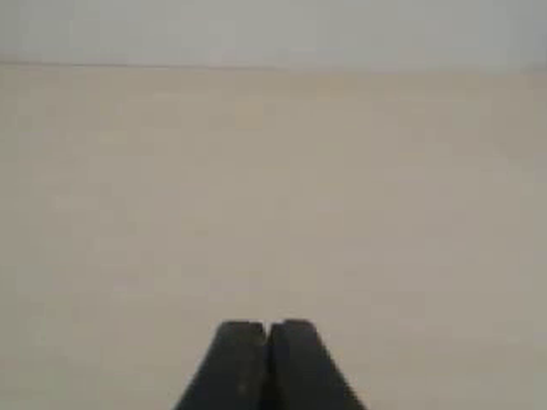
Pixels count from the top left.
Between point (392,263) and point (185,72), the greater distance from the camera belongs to point (185,72).
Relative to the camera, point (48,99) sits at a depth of 24.6 inches.
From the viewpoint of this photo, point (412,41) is 26.8 inches away.
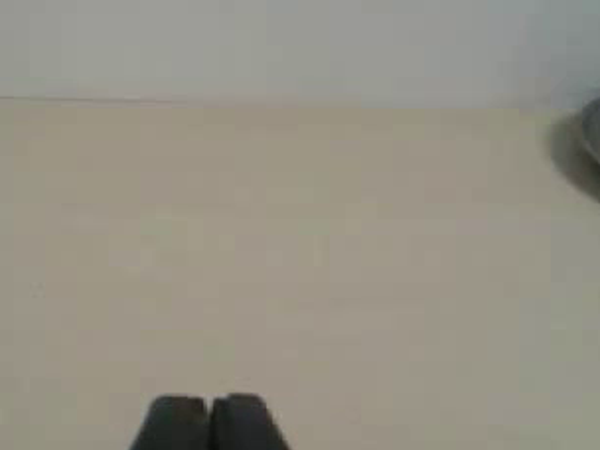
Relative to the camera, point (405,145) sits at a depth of 25.8 inches.
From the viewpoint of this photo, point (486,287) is 20.3 inches away.
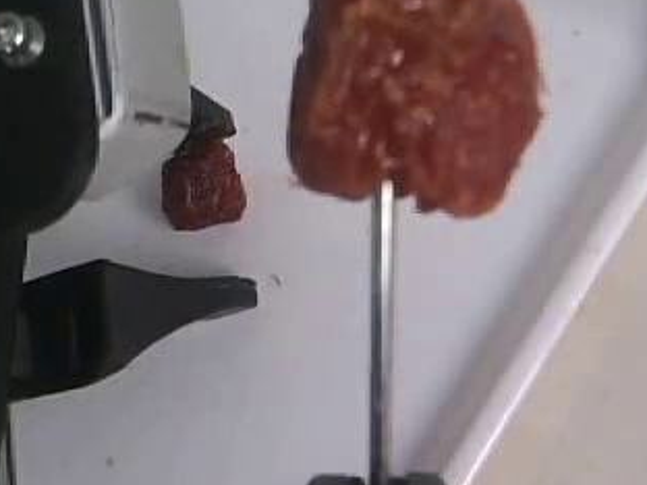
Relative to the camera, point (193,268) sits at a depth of 11.4 inches.
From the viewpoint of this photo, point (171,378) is 11.0 inches away.
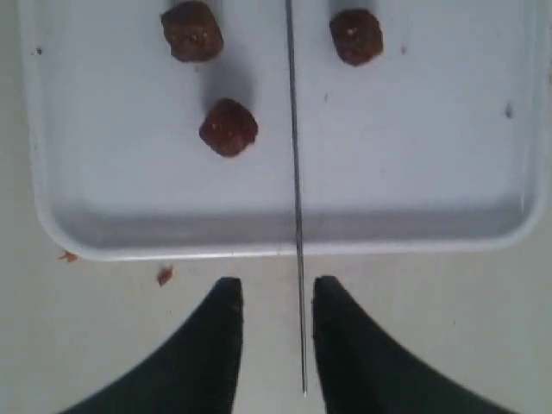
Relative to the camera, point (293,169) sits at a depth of 8.8 inches.
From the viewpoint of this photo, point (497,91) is 9.2 inches away.
